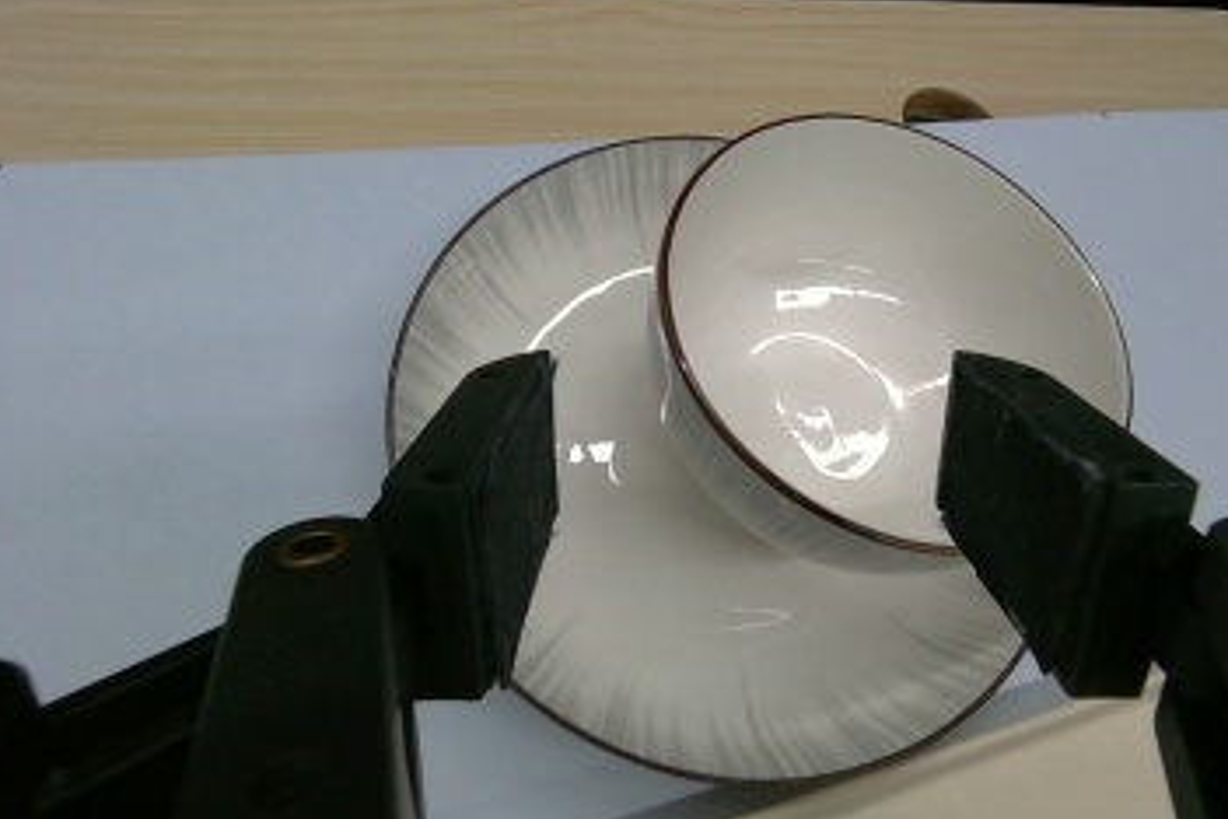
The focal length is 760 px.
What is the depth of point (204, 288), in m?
0.21
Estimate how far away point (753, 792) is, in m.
0.18
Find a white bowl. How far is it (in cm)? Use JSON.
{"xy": [862, 257], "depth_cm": 21.7}
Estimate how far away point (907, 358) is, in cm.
21.8
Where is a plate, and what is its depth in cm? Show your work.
Pixel: (739, 663)
Opposite edges: (490, 204), (832, 770)
Size in pixels = sqrt((832 - 490)^2 + (770 - 204)^2) = 661 px
Real size: about 16.7 cm
Depth = focal length * real size / size in pixels = 760 * 16.7 / 661 = 19.2 cm
